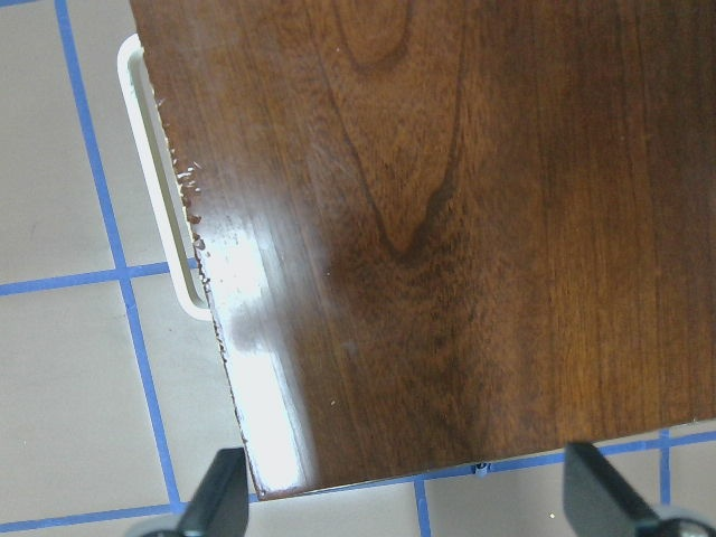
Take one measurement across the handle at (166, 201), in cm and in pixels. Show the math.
Real size ≈ 15.9 cm
Edge pixels: (125, 41), (196, 318)
Size in pixels = √((196 - 125)² + (318 - 41)²) = 286 px
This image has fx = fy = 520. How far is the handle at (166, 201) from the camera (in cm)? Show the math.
Distance = focal length · real size / size in pixels = 520 · 15.9 / 286 = 28.9 cm
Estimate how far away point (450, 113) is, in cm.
23.4
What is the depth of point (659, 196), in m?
0.239
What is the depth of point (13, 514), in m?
0.526
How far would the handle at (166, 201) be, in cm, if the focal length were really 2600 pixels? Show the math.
Distance = focal length · real size / size in pixels = 2600 · 15.9 / 286 = 144.5 cm
